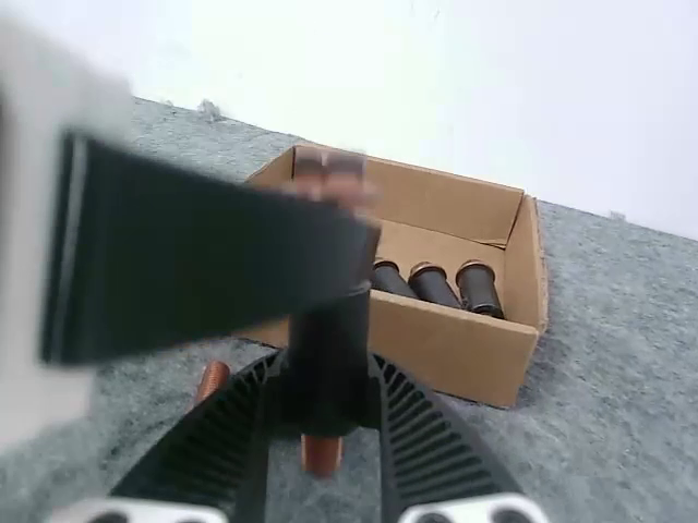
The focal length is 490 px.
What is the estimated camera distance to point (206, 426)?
9.3 centimetres

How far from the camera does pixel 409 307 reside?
0.625ft

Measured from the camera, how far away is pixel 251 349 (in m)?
0.220

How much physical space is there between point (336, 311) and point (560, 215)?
33.0 centimetres

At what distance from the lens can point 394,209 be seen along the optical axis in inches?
13.22

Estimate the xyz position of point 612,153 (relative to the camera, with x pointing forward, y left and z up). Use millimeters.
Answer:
(380, -195, 84)

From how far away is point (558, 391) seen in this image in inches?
8.52

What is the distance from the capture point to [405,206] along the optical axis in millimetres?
332

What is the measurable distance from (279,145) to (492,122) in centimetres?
19.6

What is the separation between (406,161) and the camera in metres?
0.456

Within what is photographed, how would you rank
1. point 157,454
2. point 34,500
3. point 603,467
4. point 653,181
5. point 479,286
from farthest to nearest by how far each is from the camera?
point 653,181
point 479,286
point 603,467
point 34,500
point 157,454

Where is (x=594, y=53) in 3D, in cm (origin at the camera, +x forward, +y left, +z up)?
(35.9, -17.1, 15.2)

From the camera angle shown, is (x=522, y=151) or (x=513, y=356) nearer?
(x=513, y=356)

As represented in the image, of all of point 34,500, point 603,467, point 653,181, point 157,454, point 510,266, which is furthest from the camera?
point 653,181

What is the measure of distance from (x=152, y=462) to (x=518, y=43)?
0.390 m

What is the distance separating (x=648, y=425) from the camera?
0.672 feet

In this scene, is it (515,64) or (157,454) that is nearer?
(157,454)

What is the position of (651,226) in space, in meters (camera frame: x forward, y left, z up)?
(0.388, -0.230, 0.028)

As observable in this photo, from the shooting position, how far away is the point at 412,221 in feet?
1.104

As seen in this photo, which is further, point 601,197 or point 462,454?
point 601,197

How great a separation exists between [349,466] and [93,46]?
60.0 cm

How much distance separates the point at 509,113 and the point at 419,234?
0.149 meters

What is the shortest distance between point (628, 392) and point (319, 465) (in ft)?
0.536
